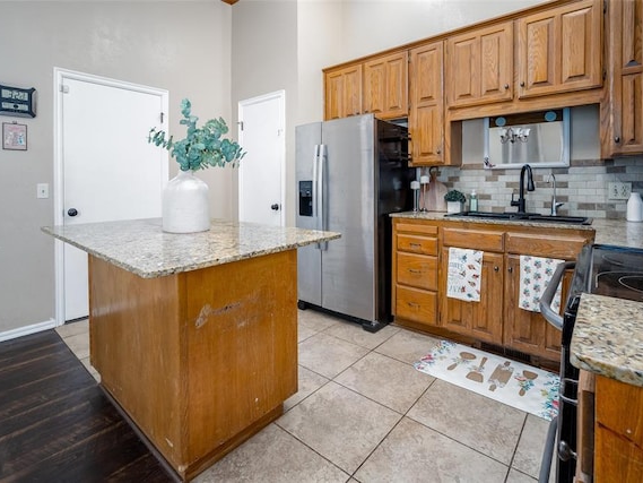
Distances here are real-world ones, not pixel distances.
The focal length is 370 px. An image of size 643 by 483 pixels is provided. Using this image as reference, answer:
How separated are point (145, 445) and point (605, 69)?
10.9 feet

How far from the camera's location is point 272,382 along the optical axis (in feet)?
5.73

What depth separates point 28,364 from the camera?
241 centimetres

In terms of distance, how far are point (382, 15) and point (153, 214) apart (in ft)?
9.88

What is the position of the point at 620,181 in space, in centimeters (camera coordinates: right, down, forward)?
(204, -41, 257)

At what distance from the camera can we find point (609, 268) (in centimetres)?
113

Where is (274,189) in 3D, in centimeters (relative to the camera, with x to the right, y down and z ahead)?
(-51, -55, 389)

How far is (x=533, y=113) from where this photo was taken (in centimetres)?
285

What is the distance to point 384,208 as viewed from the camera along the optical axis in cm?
302

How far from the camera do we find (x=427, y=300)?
112 inches

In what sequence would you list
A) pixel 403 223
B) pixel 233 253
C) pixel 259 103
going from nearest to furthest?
1. pixel 233 253
2. pixel 403 223
3. pixel 259 103

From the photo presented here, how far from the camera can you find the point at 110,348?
1879mm

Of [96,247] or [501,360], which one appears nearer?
[96,247]

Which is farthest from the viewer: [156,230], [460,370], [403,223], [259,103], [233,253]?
[259,103]

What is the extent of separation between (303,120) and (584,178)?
239 cm

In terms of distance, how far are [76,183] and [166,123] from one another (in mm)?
1047

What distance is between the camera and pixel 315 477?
1.50 m

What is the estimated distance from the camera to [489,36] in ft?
8.89

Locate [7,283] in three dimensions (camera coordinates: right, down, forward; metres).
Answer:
(-2.43, 0.32, 2.78)

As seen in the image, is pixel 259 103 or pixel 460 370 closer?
pixel 460 370

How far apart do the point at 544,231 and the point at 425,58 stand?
1688mm

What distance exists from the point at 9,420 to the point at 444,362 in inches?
98.0

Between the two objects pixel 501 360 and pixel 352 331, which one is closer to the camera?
pixel 501 360
